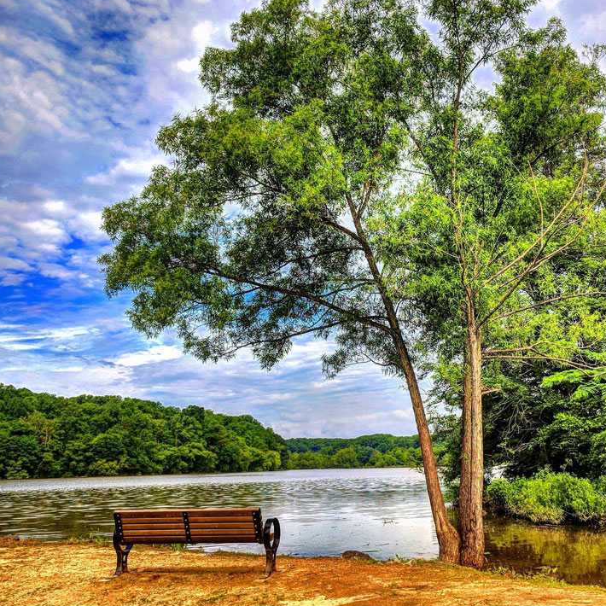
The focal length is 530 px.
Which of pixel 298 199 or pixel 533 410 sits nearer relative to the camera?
pixel 298 199

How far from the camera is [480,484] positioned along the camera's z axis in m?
11.3

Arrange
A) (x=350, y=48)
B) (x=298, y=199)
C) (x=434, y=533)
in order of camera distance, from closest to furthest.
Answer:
(x=298, y=199) < (x=350, y=48) < (x=434, y=533)

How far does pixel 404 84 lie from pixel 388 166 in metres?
2.37

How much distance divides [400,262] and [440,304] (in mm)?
1549

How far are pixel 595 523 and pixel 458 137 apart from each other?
13.2m

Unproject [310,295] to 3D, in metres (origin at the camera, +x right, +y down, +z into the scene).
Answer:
(0.17, -0.17, 12.50)

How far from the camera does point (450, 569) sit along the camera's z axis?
28.7 feet

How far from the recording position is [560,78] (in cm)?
1173

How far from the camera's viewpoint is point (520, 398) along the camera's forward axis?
20999 mm

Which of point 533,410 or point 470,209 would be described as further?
point 533,410

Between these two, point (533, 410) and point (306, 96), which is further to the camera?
point (533, 410)

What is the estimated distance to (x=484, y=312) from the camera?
11274 millimetres

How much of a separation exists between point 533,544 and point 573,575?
159 inches

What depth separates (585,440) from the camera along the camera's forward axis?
1922 centimetres

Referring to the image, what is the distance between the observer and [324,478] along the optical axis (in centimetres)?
7420

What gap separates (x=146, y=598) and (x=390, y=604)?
121 inches

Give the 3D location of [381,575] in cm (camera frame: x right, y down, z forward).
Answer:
(116, 401, 785)

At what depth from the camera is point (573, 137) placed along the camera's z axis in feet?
39.6

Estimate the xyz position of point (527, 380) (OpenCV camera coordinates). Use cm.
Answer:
(938, 321, 2207)

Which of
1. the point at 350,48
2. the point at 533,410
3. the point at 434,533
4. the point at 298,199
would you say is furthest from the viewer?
the point at 533,410

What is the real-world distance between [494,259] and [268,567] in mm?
7462

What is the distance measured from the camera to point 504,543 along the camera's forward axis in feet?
49.9
